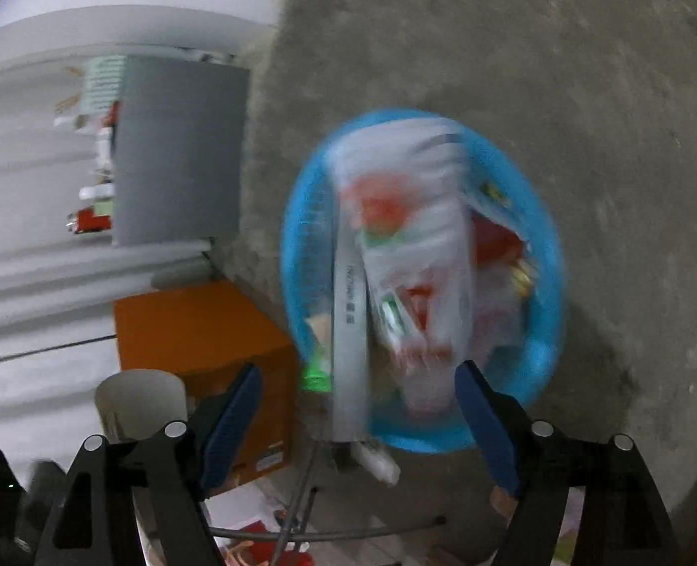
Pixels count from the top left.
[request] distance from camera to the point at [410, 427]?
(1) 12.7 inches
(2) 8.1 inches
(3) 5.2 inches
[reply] 2
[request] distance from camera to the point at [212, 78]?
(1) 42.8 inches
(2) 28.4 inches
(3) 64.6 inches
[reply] 2
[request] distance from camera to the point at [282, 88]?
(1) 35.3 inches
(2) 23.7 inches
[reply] 2
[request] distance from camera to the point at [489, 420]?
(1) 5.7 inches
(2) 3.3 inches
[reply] 2
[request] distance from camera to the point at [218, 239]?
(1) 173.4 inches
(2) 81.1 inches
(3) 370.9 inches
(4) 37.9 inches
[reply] 4
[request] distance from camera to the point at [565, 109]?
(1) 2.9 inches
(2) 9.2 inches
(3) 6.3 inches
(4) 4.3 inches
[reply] 2
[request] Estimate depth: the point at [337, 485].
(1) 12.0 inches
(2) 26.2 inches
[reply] 2
